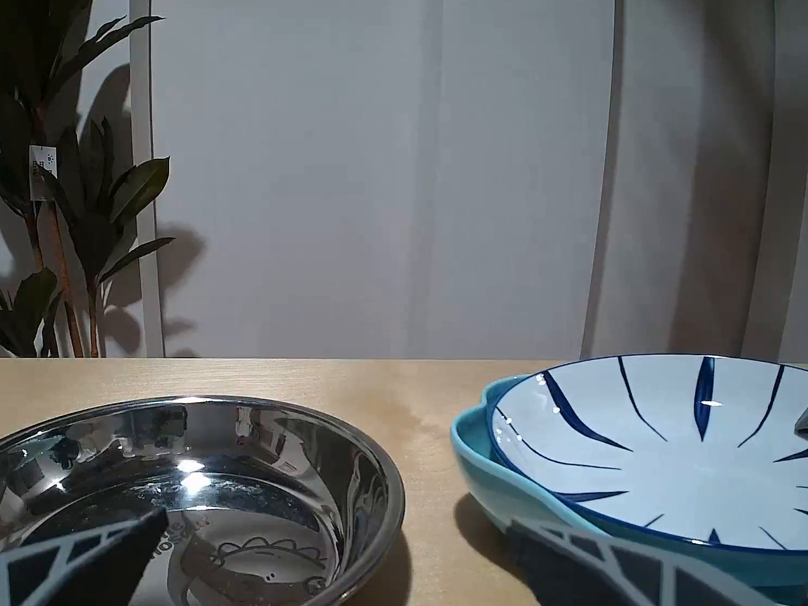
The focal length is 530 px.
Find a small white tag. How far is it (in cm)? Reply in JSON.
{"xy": [40, 155], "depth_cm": 113.9}
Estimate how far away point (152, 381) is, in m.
0.45
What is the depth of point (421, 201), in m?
1.54
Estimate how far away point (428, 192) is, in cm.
148.1
